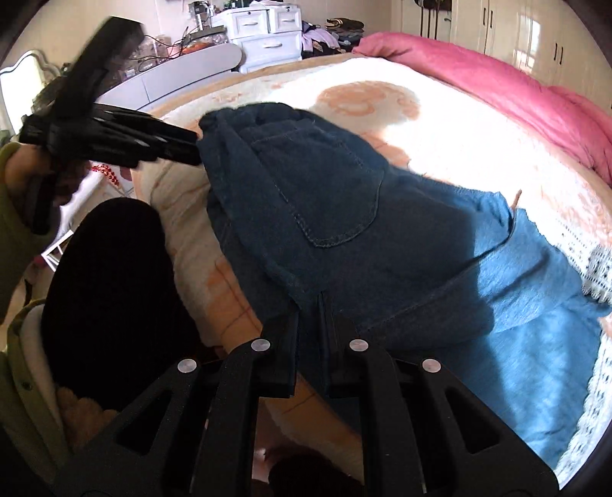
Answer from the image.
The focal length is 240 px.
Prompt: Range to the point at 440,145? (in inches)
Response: Close to 10.8 in.

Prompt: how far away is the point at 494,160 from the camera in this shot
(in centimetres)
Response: The point at 494,160 sits about 26.0 cm away.

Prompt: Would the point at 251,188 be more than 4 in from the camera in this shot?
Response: Yes.

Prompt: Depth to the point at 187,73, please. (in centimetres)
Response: Somewhere near 89.3 cm.

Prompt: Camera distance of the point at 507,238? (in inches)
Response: The depth is 5.4 in.

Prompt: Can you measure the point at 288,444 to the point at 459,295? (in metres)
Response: Around 0.145 m, point to point.

